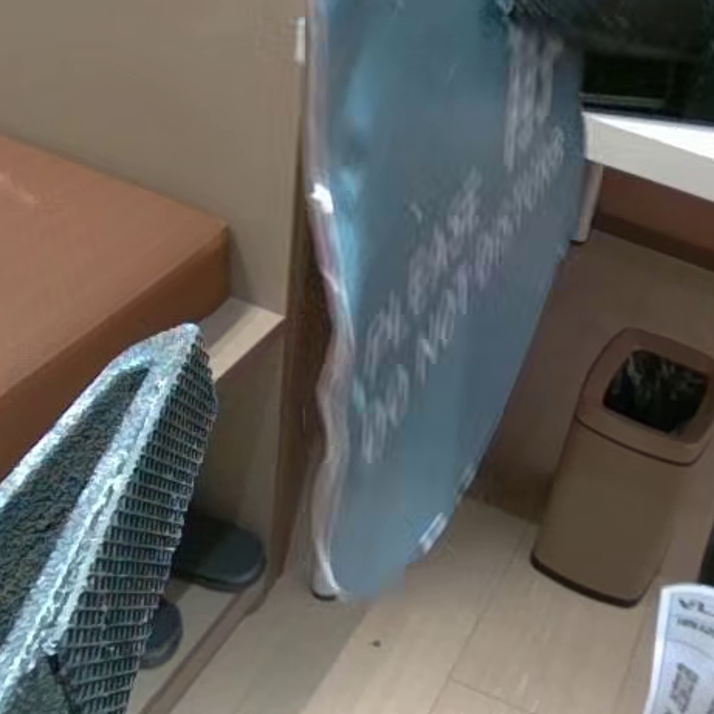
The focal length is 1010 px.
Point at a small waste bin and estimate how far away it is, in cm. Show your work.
Location: (651, 397)
Edges: (577, 588), (673, 342)
Apparent size = √((673 − 577)² + (588 − 342)²) = 264 px
True size ≈ 34.8 cm
Depth = focal length × true size ÷ apparent size = 1010 × 34.8 ÷ 264 = 133.1 cm
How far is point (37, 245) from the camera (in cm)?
84.4
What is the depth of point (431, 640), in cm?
124.6
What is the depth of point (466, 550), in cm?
137.0
